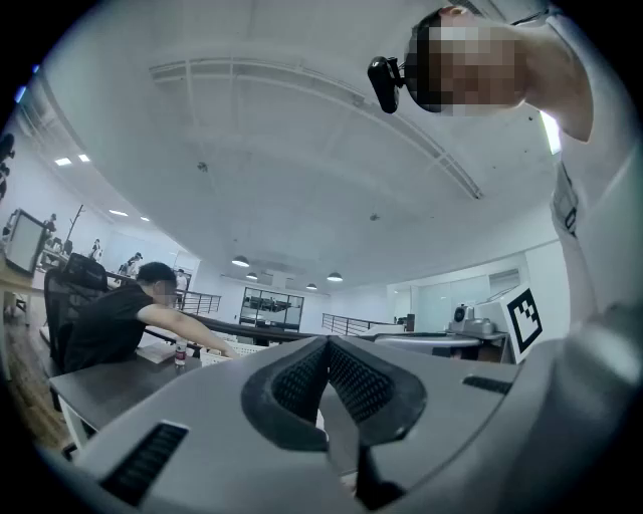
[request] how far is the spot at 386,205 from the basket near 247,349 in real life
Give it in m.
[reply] 3.316m
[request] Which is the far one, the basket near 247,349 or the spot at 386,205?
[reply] The spot at 386,205
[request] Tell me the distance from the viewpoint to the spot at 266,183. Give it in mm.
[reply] 2799mm
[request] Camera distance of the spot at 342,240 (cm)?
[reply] 435.5cm
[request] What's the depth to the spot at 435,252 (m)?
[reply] 2.812m
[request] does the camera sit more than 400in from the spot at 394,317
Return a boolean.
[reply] False
